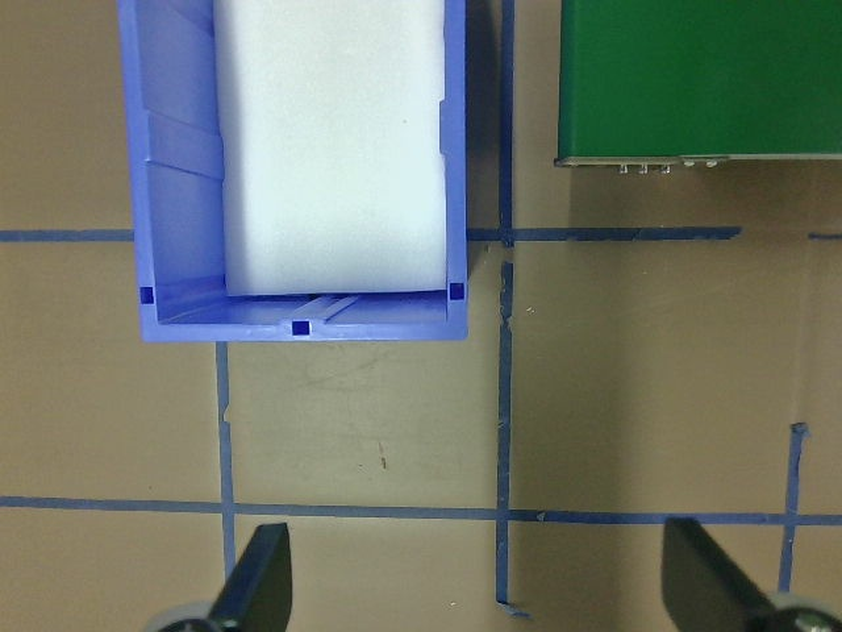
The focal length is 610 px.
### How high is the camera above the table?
~49.9 centimetres.

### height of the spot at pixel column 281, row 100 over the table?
~3.3 centimetres.

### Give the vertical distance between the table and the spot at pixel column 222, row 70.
~3.4 centimetres.

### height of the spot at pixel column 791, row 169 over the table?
~0.0 centimetres.

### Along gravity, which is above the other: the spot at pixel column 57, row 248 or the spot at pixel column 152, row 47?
The spot at pixel column 152, row 47.

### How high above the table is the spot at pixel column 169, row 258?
~11.9 centimetres.

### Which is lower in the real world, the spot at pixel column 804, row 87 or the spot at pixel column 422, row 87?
The spot at pixel column 422, row 87.

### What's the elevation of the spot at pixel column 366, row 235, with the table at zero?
~3.4 centimetres.

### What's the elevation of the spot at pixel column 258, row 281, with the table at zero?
~3.7 centimetres.

